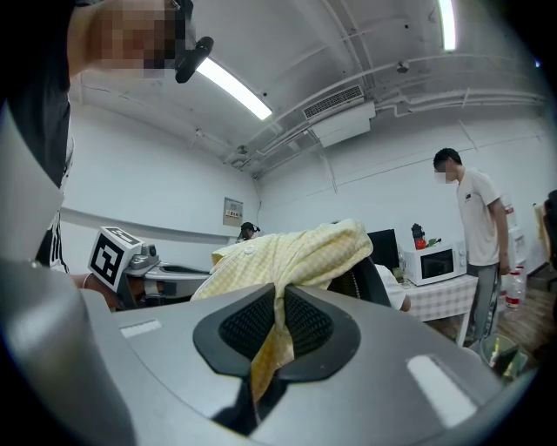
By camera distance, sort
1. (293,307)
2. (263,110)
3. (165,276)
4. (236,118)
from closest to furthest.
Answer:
(293,307) → (165,276) → (263,110) → (236,118)

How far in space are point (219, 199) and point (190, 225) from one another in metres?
0.767

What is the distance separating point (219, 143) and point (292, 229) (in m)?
2.142

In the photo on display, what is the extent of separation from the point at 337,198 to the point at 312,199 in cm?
44.3

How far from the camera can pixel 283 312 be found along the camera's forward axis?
0.330ft

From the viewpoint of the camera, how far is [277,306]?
0.101m

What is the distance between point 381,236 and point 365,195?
838mm

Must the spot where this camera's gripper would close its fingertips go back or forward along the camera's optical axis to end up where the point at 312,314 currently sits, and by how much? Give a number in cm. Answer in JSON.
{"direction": "back", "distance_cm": 3.4}

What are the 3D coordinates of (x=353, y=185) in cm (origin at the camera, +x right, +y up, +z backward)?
(116.5, 55.2, -191.8)

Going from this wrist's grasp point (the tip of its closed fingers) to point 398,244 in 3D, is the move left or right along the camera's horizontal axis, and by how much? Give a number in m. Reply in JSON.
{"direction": "right", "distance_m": 1.598}

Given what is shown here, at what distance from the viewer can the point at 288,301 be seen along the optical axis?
9.9 cm

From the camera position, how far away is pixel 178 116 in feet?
4.922

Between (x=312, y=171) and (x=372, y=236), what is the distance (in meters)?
1.644

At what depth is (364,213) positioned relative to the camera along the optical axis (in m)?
1.774

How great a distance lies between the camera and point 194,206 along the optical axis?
6.744 ft

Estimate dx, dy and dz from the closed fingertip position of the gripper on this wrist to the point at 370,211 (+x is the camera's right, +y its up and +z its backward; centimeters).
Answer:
(132.4, 17.5, -161.7)

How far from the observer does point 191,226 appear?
1975mm

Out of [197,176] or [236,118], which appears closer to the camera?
[236,118]

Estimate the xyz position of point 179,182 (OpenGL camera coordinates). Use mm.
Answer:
(-1739, 636, -1886)

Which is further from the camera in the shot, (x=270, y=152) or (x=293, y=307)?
(x=270, y=152)

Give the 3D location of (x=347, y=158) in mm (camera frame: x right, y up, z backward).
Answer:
(1151, 1062, -2013)

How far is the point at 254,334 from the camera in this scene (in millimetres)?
76

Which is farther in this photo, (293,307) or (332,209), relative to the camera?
(332,209)

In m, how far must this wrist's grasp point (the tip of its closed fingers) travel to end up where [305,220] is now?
2.305

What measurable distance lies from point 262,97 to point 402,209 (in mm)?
2694

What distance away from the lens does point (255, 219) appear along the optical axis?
3099 millimetres

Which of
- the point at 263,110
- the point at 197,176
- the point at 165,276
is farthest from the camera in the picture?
the point at 197,176
